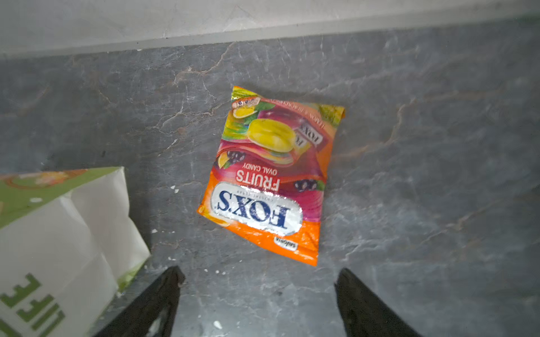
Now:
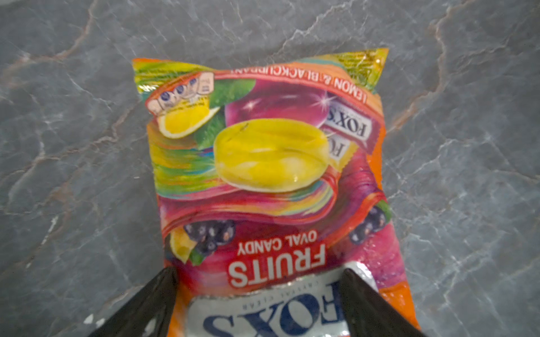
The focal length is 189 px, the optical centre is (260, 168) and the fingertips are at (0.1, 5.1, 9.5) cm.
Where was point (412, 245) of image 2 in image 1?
[337, 219]
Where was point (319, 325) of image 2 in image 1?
[267, 222]
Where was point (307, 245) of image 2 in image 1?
[271, 176]
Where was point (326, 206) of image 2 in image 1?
[286, 164]
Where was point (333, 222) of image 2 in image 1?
[287, 172]
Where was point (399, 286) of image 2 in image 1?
[313, 223]
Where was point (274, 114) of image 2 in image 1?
[277, 119]
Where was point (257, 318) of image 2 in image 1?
[241, 199]
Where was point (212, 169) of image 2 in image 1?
[245, 132]
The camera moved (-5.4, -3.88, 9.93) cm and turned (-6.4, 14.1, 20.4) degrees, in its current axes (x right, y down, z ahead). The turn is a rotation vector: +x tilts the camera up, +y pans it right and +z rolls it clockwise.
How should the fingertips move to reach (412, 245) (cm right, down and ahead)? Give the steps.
Same point in image 1: (337, 219)
Lens distortion: small
With the camera's turn undone = (337, 219) rotated by (6.4, -14.1, -20.4) degrees = (295, 175)
Parallax in x = 295 − 412 = -117 px
Pixels from centre = 295 − 260 = 35 px
Depth = (focal length × move right − pixels from centre × move ahead) / parallax = (189 × (-5.4) − 35 × 9.93) / (-117) = (-1020.6 − 347.55) / (-117) = -1368.15 / (-117) = 11.7 cm
Right of the camera ≈ 9.4 cm
Down from the camera ≈ 4.4 cm
Offset = (right, down, depth) − fingertips = (9.4, 4.4, 11.7) − (0.1, 5.1, 9.5) = (9.3, -0.7, 2.2) cm
Would closing now pinch that exact spot? no
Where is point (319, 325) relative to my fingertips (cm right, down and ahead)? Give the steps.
Same point in image 1: (267, 222)
Lens distortion: small
With the camera's turn undone = (267, 222) rotated by (6.4, -14.1, -20.4) degrees = (236, 203)
Parallax in y = 203 − 325 = -122 px
Pixels from centre = 203 − 168 = 35 px
Depth = (focal length × move down − pixels from centre × move ahead) / parallax = (189 × (-3.88) − 35 × 9.93) / (-122) = (-733.32 − 347.55) / (-122) = -1080.87 / (-122) = 8.9 cm
Right of the camera ≈ 2.8 cm
Down from the camera ≈ 6.9 cm
Offset = (right, down, depth) − fingertips = (2.8, 6.9, 8.9) − (0.1, 5.1, 9.5) = (2.7, 1.8, -0.6) cm
Would closing now pinch that exact spot? maybe
